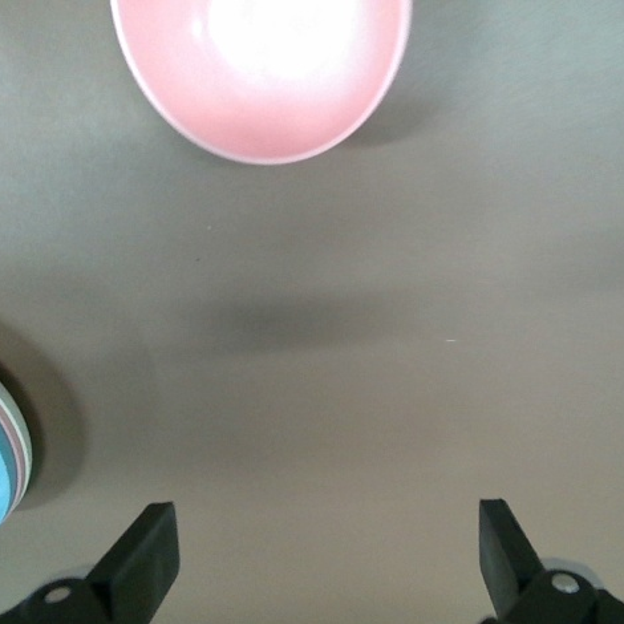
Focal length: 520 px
By how much should the gripper move forward to bring its tips level with the pink plate @ (x=262, y=80) (centimeters)?
Answer: 14.1
Figure out if the end effector must move up or down in its own image frame to point at the pink plate @ (x=262, y=80).
Answer: up
Quick one: lateral offset from the jaws to the pink plate @ (x=262, y=80) (centimeters)? Count left as positive.
Answer: 4.4
